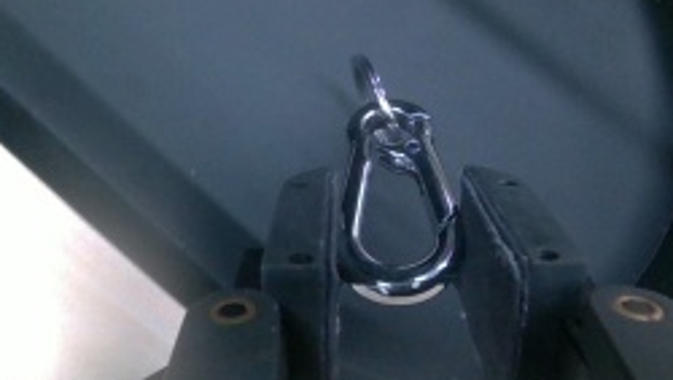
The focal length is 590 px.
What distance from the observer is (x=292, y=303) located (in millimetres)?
75

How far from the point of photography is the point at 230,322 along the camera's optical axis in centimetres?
7.0

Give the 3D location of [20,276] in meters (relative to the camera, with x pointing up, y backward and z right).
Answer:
(-0.025, -0.172, -0.092)

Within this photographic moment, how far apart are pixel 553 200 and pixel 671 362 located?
114mm

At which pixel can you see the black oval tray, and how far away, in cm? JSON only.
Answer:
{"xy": [111, 22], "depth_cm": 16.9}

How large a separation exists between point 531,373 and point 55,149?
0.137 metres

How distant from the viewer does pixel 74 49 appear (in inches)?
6.67

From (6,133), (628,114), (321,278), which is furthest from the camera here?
(628,114)

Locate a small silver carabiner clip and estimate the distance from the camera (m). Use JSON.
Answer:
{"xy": [397, 214], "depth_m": 0.170}

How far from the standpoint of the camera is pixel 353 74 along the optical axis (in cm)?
16.9

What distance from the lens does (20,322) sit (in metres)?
0.173

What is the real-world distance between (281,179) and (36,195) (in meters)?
0.072

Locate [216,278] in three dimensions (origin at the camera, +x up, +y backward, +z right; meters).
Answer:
(-0.026, -0.171, -0.035)

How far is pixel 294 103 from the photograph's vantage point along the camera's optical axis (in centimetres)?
16.9

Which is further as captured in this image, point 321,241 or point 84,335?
point 84,335

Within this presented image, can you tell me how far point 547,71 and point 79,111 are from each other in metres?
0.136

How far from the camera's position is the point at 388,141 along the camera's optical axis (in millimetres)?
123

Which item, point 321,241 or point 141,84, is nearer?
point 321,241

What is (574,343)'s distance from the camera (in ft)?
0.239
